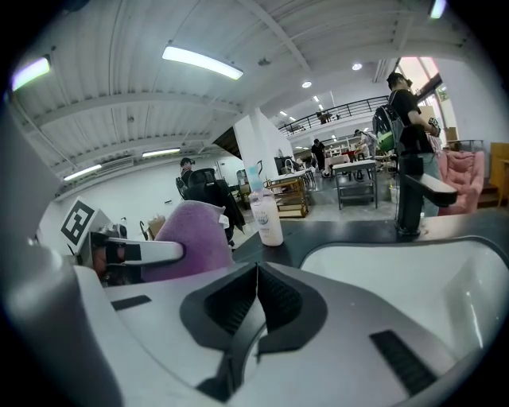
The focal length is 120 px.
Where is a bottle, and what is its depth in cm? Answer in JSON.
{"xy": [264, 207], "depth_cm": 25.4}
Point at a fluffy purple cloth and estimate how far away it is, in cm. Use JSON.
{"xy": [193, 225], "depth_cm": 16.1}
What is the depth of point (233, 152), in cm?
467.3
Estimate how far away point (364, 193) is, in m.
1.778
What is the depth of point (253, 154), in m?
3.619
